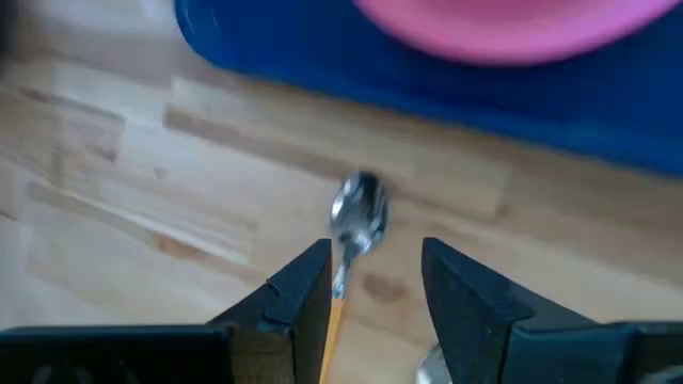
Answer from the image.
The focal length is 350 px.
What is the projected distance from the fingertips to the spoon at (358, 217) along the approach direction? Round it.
roughly 13 centimetres
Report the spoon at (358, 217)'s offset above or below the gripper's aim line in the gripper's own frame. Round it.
5 centimetres down
